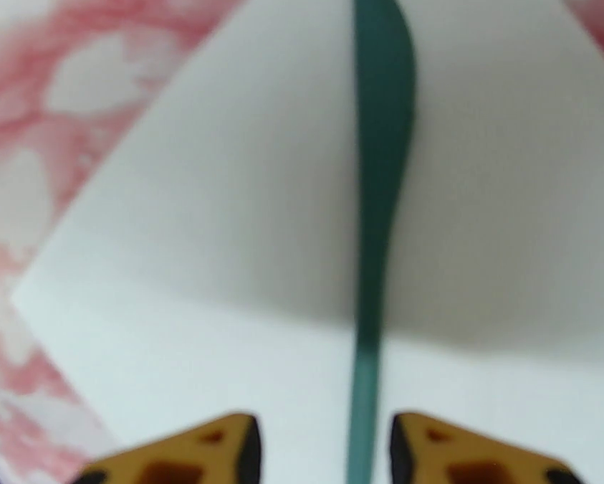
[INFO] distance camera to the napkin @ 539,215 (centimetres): 10.6
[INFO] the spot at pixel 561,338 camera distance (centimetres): 11.3
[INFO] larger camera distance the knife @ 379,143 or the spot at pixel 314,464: spot at pixel 314,464
